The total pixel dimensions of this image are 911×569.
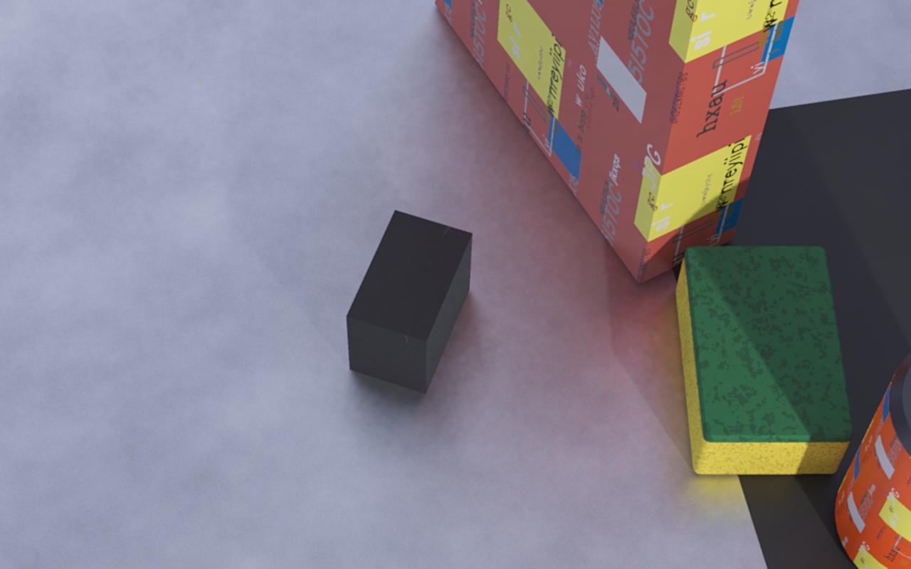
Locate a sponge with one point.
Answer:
(761,360)

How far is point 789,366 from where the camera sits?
0.747 metres

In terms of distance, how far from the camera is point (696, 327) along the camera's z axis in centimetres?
75.7

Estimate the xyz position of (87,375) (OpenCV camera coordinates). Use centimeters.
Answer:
(-17.0, 4.2, 78.0)

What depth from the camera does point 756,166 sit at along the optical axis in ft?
2.798

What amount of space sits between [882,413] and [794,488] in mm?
97

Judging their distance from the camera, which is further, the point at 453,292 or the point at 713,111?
the point at 453,292

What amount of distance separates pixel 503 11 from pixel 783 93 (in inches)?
6.33

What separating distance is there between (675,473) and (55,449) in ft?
0.915

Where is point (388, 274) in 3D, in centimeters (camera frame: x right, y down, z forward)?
(-3.0, -0.5, 75.7)

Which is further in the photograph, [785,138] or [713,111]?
[785,138]

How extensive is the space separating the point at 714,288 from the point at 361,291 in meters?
0.161

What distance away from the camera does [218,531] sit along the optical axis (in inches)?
29.11

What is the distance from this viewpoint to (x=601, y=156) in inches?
31.08

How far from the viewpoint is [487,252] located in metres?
0.822

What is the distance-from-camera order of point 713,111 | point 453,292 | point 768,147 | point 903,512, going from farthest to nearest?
point 768,147, point 453,292, point 713,111, point 903,512

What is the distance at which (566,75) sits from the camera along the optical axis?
2.581 ft

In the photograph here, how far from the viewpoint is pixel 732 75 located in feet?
2.303
